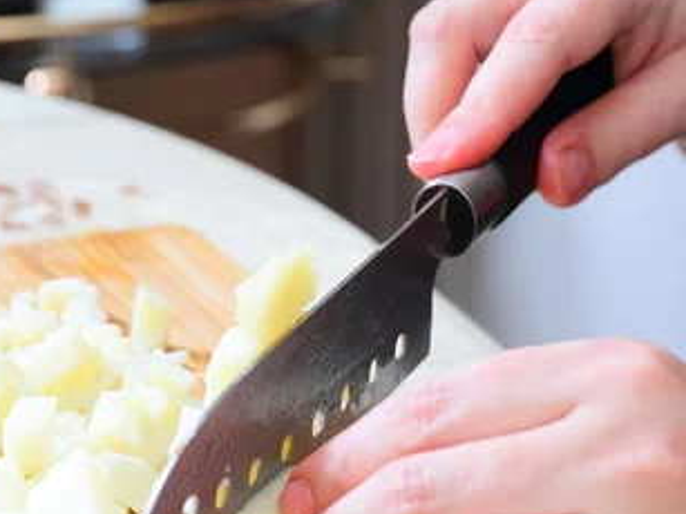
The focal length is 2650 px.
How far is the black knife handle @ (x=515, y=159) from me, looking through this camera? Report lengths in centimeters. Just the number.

89.1

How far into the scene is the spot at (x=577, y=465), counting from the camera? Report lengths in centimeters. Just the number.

75.1

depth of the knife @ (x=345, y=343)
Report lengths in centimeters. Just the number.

81.5

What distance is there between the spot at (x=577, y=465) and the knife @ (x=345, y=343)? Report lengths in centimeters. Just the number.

9.8

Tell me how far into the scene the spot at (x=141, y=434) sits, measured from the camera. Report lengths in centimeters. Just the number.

84.4

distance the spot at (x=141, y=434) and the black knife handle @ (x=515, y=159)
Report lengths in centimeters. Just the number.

16.2

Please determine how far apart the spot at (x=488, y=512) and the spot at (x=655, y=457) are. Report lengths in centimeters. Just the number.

5.0

